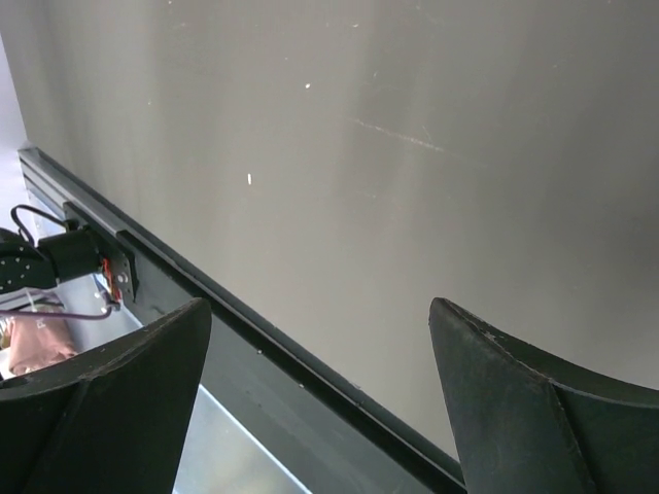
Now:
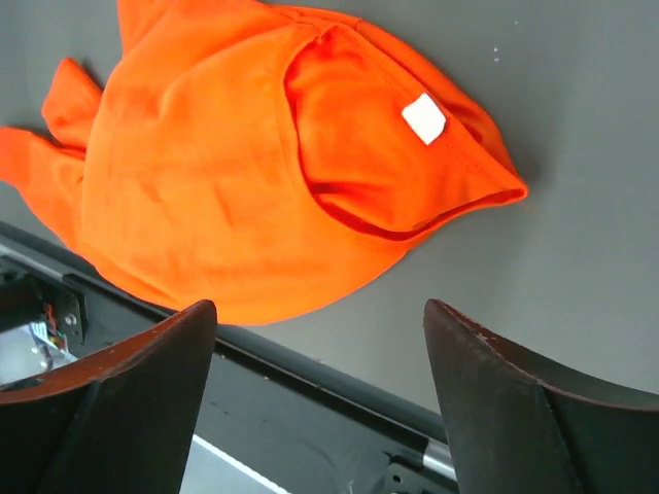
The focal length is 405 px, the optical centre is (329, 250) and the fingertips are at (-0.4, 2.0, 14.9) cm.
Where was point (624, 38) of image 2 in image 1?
out of view
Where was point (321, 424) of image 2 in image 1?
[354, 446]
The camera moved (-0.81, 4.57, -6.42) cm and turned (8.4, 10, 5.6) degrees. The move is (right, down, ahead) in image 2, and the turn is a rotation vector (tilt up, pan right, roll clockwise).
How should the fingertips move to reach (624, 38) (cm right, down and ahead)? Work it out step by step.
Match in image 1: out of view, so can't triangulate
Depth ≈ 19.4 cm
Right of the camera ≈ 14.3 cm
Down from the camera ≈ -10.3 cm
Offset = (right, down, depth) - fingertips = (14.3, -10.3, 19.4) - (-0.4, 2.0, 14.9) = (14.7, -12.3, 4.5) cm
Between the fingers? no
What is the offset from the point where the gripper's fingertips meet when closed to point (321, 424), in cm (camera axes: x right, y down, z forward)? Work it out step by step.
Match in image 1: (354, 446)
Lens distortion: small
Without the rotation = (354, 446) rotated by (-8.4, -10, -5.6) degrees = (306, 525)
Disparity in y = 525 - 424 = 101 px
Pixels from centre = 525 - 250 = 275 px
Depth = (focal length × move down - pixels from centre × move ahead) / disparity = (405 × 4.57 - 275 × (-6.42)) / 101 = (1850.85 - (-1765.5)) / 101 = 3616.35 / 101 = 35.8 cm
Right of the camera = (x - centre x) × depth / focal length = (321 - 329) × 35.8 / 405 = -0.7 cm
Down from the camera = (y - centre y) × depth / focal length = (424 - 250) × 35.8 / 405 = 15.4 cm
Offset = (right, down, depth) - fingertips = (-0.7, 15.4, 35.8) - (-0.4, 2.0, 14.9) = (-0.3, 13.4, 20.9) cm
Between the fingers? no
